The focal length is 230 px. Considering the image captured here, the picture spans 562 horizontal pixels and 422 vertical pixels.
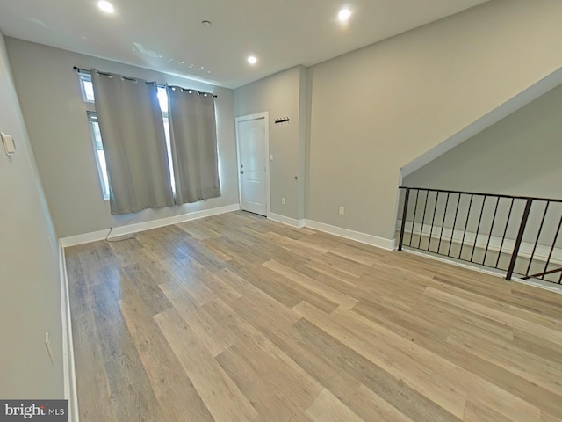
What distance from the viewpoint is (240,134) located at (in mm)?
5094

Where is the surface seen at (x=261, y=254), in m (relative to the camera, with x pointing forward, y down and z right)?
(3.17, 0.60, -0.27)

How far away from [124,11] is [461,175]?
195 inches

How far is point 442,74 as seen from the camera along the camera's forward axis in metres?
2.57

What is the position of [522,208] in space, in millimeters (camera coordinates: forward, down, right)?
(3369, -32, 3567)

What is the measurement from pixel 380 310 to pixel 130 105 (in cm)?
447

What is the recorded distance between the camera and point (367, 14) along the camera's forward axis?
237 cm

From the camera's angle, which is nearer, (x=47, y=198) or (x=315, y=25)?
(x=315, y=25)

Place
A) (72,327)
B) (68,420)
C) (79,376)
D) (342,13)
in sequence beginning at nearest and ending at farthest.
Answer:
(68,420), (79,376), (72,327), (342,13)

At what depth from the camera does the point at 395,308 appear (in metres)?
2.08

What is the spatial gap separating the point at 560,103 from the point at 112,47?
582 cm

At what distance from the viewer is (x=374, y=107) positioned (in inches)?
124

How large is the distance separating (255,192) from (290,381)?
4.01 metres

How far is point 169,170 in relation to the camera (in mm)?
4230

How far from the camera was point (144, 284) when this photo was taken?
2.49m

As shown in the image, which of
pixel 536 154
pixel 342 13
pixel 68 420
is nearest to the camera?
pixel 68 420

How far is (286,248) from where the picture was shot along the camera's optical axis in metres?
3.38

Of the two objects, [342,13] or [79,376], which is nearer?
[79,376]

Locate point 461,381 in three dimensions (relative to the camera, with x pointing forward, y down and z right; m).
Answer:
(1.42, 1.06, 1.12)

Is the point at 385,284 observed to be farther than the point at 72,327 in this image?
Yes

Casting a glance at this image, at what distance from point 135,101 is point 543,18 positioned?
4924 millimetres

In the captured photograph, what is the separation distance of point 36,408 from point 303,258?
2.54 m

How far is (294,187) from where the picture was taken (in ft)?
13.8
